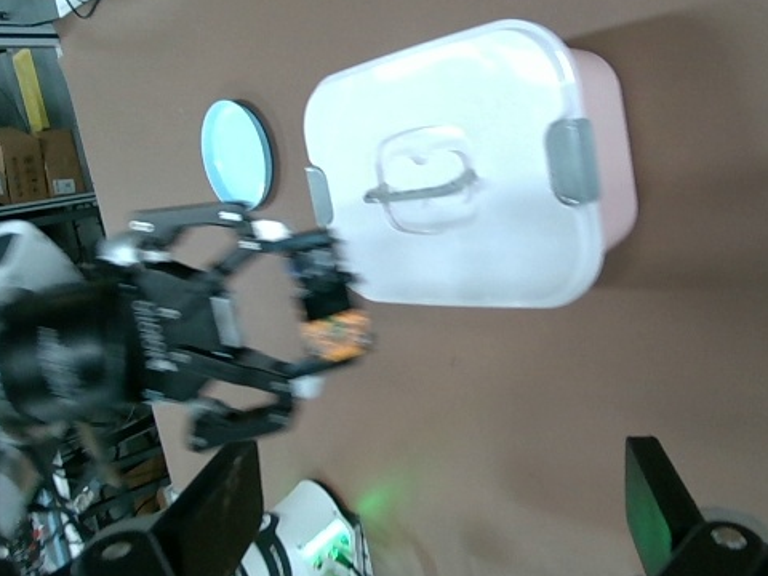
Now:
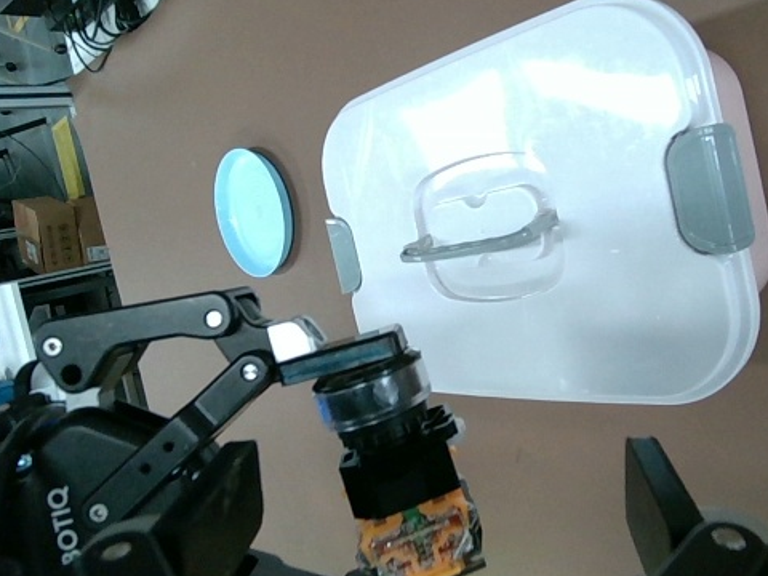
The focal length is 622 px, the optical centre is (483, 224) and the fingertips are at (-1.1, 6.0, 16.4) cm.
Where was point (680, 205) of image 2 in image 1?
[553, 171]
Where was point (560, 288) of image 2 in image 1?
[476, 226]
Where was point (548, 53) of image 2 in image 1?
[473, 58]
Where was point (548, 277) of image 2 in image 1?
[468, 217]
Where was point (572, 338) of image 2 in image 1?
[481, 261]
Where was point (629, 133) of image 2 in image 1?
[524, 119]
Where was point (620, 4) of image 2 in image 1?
[521, 29]
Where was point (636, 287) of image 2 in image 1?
[524, 225]
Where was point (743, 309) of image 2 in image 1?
[591, 243]
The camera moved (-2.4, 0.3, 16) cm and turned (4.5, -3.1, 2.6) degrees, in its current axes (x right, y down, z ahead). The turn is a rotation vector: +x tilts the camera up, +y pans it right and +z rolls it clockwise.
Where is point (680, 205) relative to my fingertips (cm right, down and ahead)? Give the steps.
Match in image 1: (553, 171)
Lens distortion: small
Corrected for the turn = (553, 171) rotated by (-4.5, 3.1, -2.6) degrees = (586, 216)
Shift in x = 586 − 680 = -94 px
Pixels from centre = 586 − 483 = 103 px
Depth = (focal length × move right − pixels from centre × move ahead) ÷ shift = (622 × (-2.4) − 103 × 16) ÷ (-94) = (-1492.8 − 1648) ÷ (-94) = -3140.8 ÷ (-94) = 33.4 cm
Right of the camera = (x − centre x) × depth ÷ focal length = (680 − 483) × 33.4 ÷ 622 = 10.6 cm
Down from the camera = (y − centre y) × depth ÷ focal length = (205 − 224) × 33.4 ÷ 622 = -1.0 cm
Offset = (right, down, depth) − fingertips = (10.6, -1.0, 33.4) − (-1.1, 6.0, 16.4) = (11.7, -7.0, 17.0) cm
Would the fingertips close on that exact spot? no
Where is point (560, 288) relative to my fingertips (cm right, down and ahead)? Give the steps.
Match in image 1: (476, 226)
Lens distortion: small
Corrected for the turn = (476, 226) rotated by (-4.5, 3.1, -2.6) degrees = (511, 275)
Shift in x = 511 − 560 = -49 px
Pixels from centre = 511 − 483 = 28 px
Depth = (focal length × move right − pixels from centre × move ahead) ÷ shift = (622 × (-2.4) − 28 × 16) ÷ (-49) = (-1492.8 − 448) ÷ (-49) = -1940.8 ÷ (-49) = 39.6 cm
Right of the camera = (x − centre x) × depth ÷ focal length = (560 − 483) × 39.6 ÷ 622 = 4.9 cm
Down from the camera = (y − centre y) × depth ÷ focal length = (288 − 224) × 39.6 ÷ 622 = 4.1 cm
Offset = (right, down, depth) − fingertips = (4.9, 4.1, 39.6) − (-1.1, 6.0, 16.4) = (6.0, -1.9, 23.2) cm
Would the fingertips close on that exact spot? no
